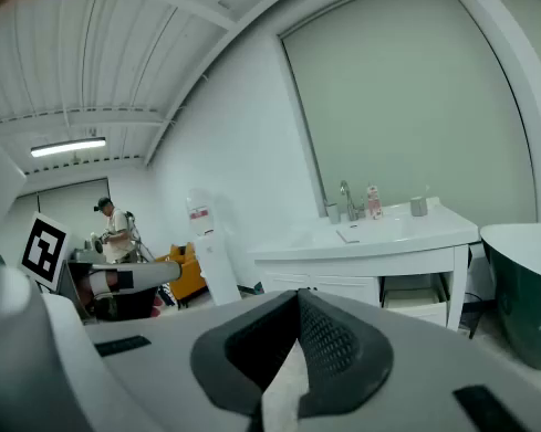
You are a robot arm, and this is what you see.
> How far is pixel <255, 106> from me, looking through this camera, in m?
1.28
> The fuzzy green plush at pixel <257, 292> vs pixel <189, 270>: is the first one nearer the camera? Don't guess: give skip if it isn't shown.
skip
